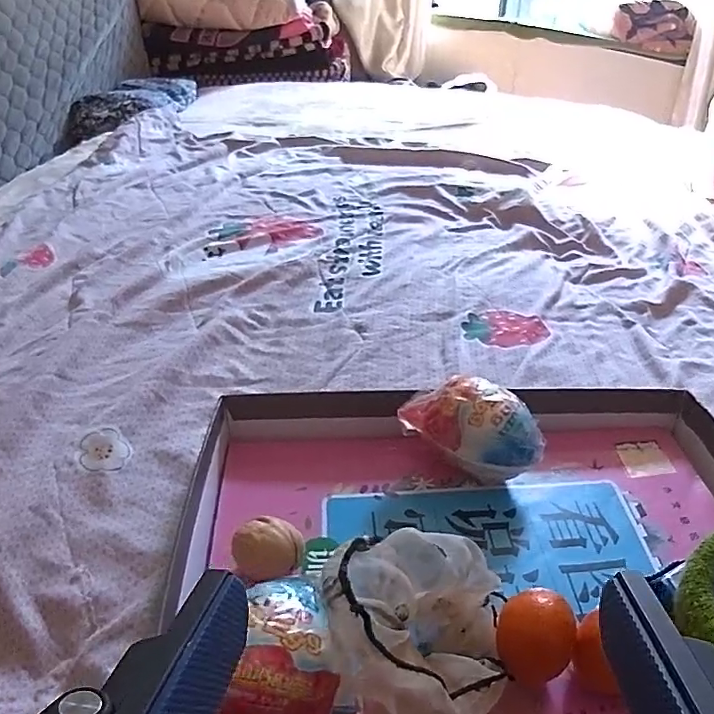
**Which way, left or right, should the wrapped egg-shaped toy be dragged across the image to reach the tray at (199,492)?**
left

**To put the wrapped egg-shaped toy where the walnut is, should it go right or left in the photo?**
left

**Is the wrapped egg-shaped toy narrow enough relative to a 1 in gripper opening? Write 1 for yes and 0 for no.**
0

